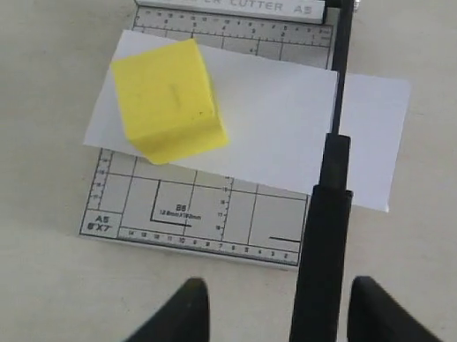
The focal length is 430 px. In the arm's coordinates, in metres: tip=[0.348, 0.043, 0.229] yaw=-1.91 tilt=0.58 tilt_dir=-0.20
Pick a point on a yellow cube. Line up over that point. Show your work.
Yellow cube: pixel (171, 120)
Going straight down, the gripper lands at: (289, 301)
Offset right in the picture ≈ -0.085 m
Offset up in the picture ≈ 0.115 m
Picture right, in the arm's axes = (cos(yaw), sin(yaw)) = (cos(-1.91), sin(-1.91)) = (-0.333, -0.943)
Picture up, in the arm's axes = (-sin(yaw), cos(yaw)) = (0.943, -0.333)
Move = offset right × picture right + offset up × picture up = -0.085 × (-0.333, -0.943) + 0.115 × (0.943, -0.333) = (0.137, 0.042) m
New position = tip + move = (0.348, 0.043) + (0.137, 0.042) = (0.485, 0.085) m
Distance to move = √(0.137² + 0.042²) = 0.143 m
Lined up to begin with (within 0.02 m)? 0.143 ≥ 0.02, so no
